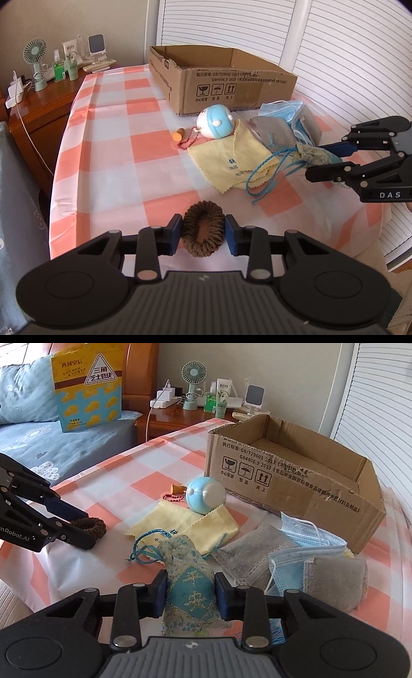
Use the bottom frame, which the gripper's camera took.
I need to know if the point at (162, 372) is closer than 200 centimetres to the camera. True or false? True
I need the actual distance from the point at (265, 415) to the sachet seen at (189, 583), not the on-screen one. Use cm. 44.1 centimetres
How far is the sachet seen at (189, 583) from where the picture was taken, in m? 0.118 metres
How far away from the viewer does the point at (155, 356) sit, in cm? 76.6 centimetres
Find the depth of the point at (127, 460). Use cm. 36.5 centimetres
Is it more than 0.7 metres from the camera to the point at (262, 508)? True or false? False
